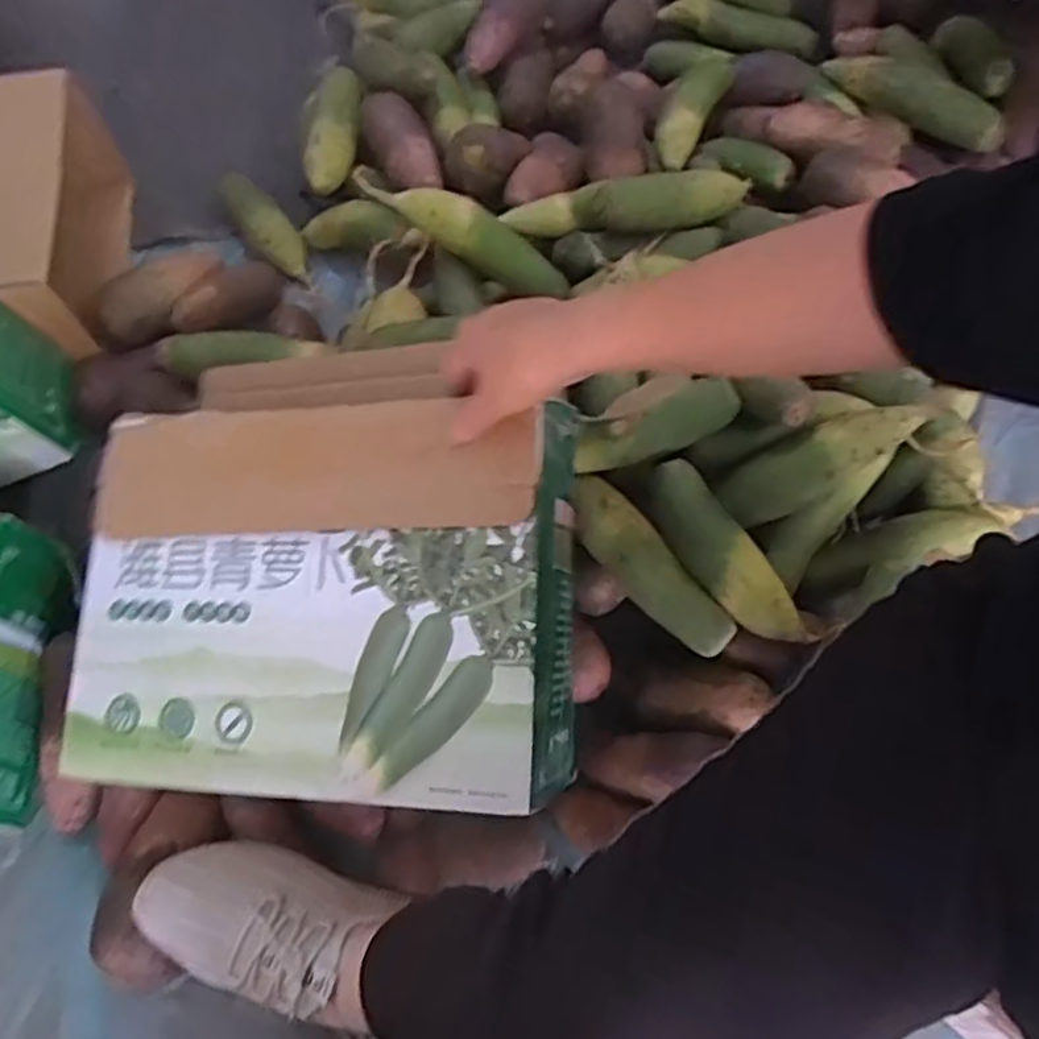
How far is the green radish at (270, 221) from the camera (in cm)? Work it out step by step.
Endpoints: (225, 176), (307, 284)
Actual size ≈ 17.4 cm
Size in pixels = √((307 − 225)² + (284 − 176)²) = 136 px
Focal length ≈ 790 px
Depth = focal length × actual size / size in pixels = 790 × 17.4 / 136 = 101.1 cm
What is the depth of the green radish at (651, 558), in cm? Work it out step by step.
Endpoints: (574, 484), (719, 652)
Actual size ≈ 20.0 cm
Size in pixels = √((719 − 574)² + (652 − 484)²) = 222 px
Depth = focal length × actual size / size in pixels = 790 × 20.0 / 222 = 71.2 cm
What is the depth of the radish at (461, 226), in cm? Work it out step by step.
Endpoints: (355, 171), (543, 295)
Actual size ≈ 23.9 cm
Size in pixels = √((543 − 355)² + (295 − 171)²) = 225 px
Depth = focal length × actual size / size in pixels = 790 × 23.9 / 225 = 83.9 cm
